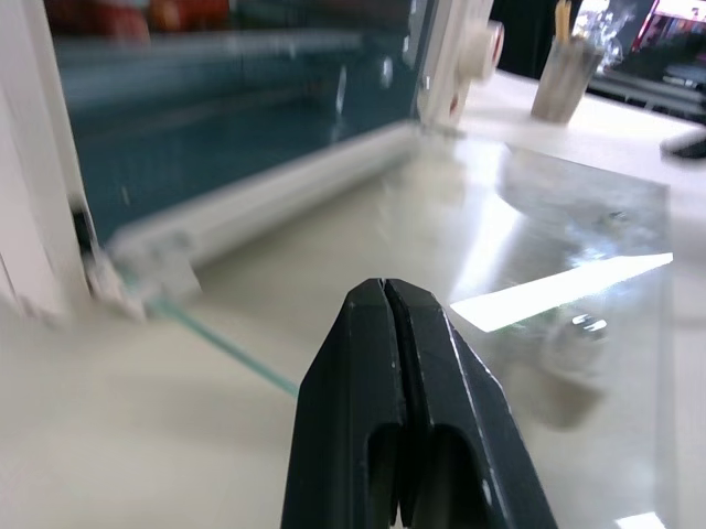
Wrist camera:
Check if the spot at pixel (428, 387) is closer to camera than the spot at pixel (673, 362).
A: Yes
B: No

A

Check if the spot at pixel (680, 510) is closer to camera than the spot at pixel (385, 344).
A: No
B: Yes

A

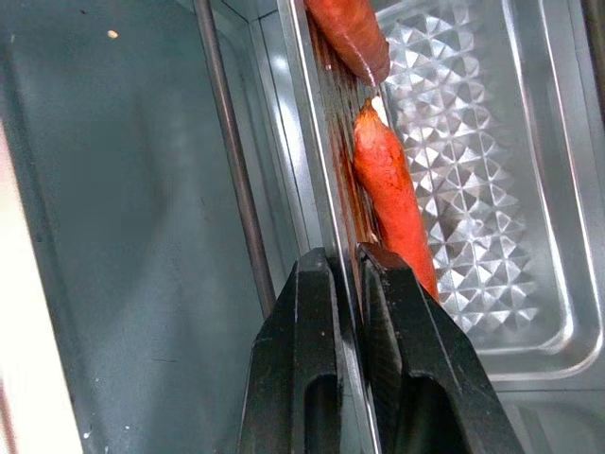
Check if the spot at pixel (427, 44) is closer to camera than the spot at pixel (541, 52).
A: No
B: Yes

A

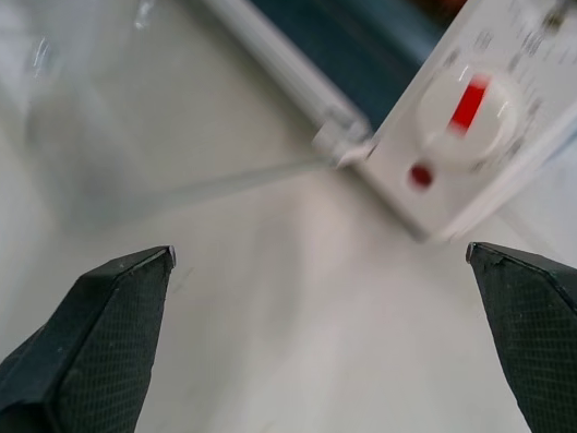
Check if the spot at pixel (336, 208) is closer to camera than the spot at pixel (338, 295).
A: No
B: Yes

A

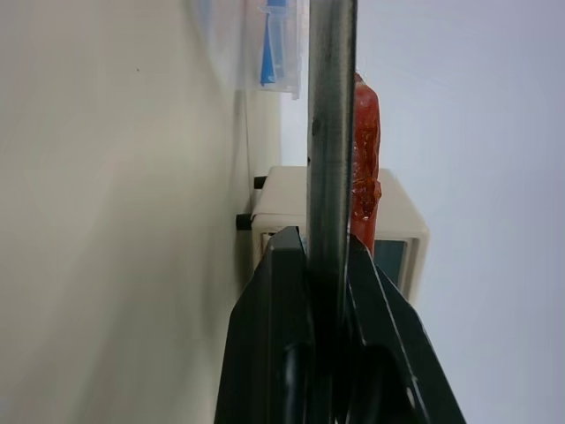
Check if the spot at pixel (365, 261) is closer to camera than the spot at pixel (418, 255).
A: Yes
B: No

A

